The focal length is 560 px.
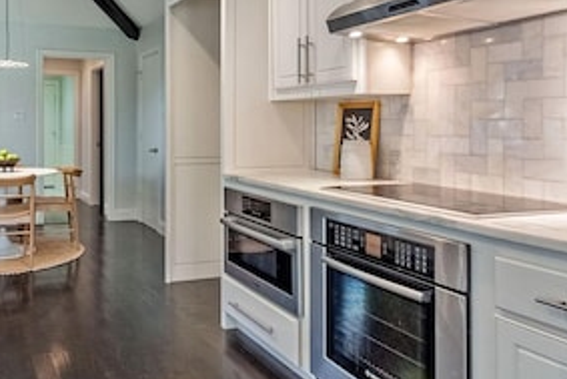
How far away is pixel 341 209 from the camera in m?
2.35

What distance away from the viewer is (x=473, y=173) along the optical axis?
2.63 metres

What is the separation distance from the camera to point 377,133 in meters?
3.13

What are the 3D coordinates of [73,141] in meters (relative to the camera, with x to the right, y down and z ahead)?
(-3.55, -0.80, 8.85)

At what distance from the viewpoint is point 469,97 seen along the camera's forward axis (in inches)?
103

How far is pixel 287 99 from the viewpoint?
10.6 feet

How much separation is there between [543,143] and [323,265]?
0.94 metres

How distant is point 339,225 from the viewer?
7.79 feet

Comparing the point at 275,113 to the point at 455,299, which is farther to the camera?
the point at 275,113

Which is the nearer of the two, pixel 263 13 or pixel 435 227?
pixel 435 227

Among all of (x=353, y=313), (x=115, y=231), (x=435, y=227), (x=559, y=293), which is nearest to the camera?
(x=559, y=293)

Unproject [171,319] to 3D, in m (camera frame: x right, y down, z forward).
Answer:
(-0.70, 0.78, 3.42)

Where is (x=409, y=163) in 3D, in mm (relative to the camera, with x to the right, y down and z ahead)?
(586, -148, 2971)

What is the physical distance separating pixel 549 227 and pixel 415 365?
661 millimetres

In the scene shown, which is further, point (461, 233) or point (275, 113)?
point (275, 113)

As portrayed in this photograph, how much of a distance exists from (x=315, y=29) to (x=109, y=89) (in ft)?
14.1

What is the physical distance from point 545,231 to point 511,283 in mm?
181

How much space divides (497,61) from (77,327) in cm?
253

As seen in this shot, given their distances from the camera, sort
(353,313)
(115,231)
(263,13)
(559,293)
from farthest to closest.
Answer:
(115,231) → (263,13) → (353,313) → (559,293)

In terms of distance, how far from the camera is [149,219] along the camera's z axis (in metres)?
6.37

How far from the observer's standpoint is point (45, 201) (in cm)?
452

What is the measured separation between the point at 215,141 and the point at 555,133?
2507 millimetres

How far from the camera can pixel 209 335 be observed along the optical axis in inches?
127
